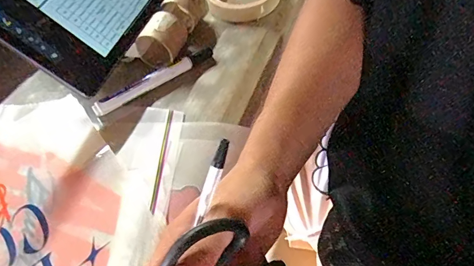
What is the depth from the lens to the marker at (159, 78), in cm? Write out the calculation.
Edges: (93, 112), (212, 50)
True size parallel to the image plane ≈ 14.3 cm
Size in the image = √((212 - 93)² + (112 - 50)²) = 134 px
Focal length ≈ 380 px
Depth = focal length × true size / size in the image = 380 × 14.3 / 134 = 40.6 cm
